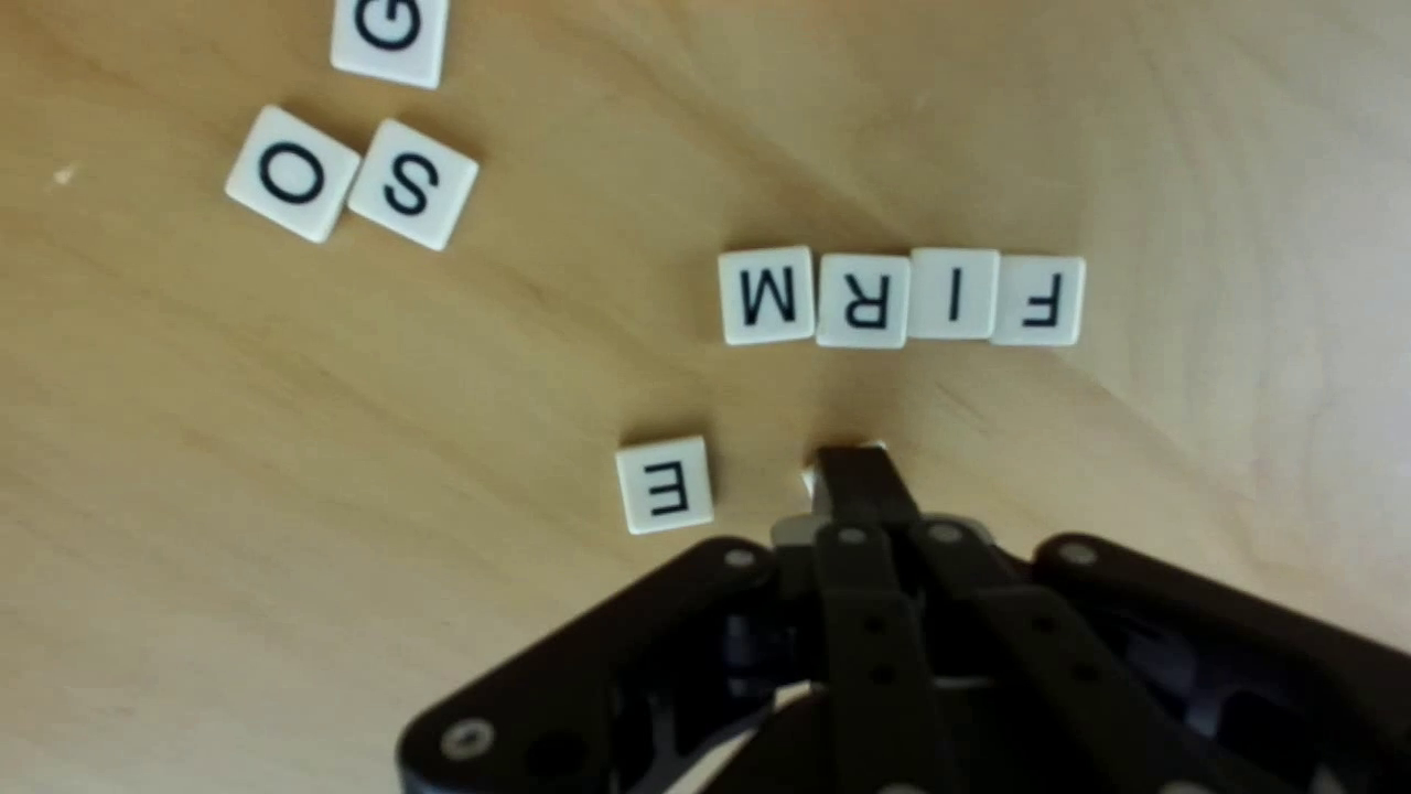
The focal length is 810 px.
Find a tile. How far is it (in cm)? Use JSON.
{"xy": [295, 169], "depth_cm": 15.0}
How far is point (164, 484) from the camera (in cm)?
16.4
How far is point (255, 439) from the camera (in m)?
0.164
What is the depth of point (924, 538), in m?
0.127
